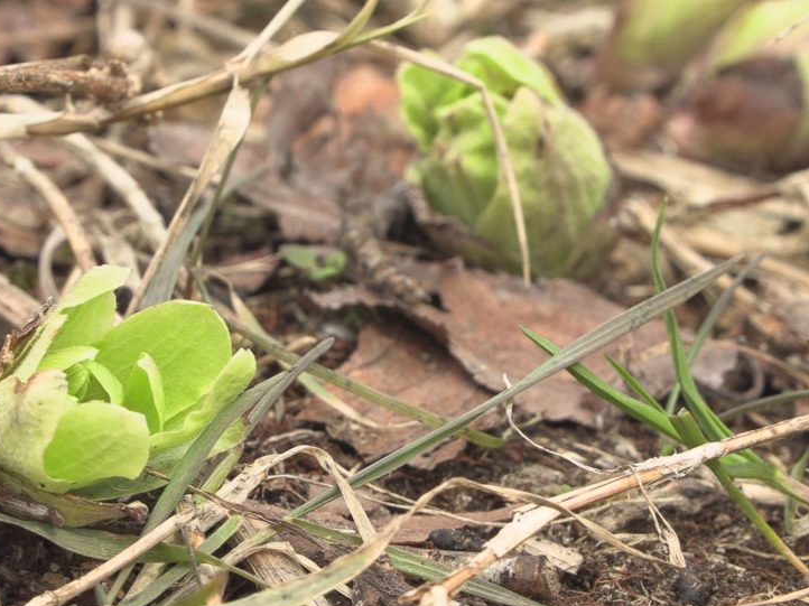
**Which of the green leaf located at (171, 350) or the curled dry leaf located at (406, 381) is the shorter distance from the camera?**
The green leaf

**Can I get the width of the green leaf located at (171, 350) (millimeters)?**
About 15 mm

**Would you mind estimating how wide the curled dry leaf located at (406, 381) is (millimeters)?**
About 23 mm

**What's the straight distance from the green grass blade located at (532, 378) over to the green leaf located at (171, 350) (millimeters)?**
About 42 mm

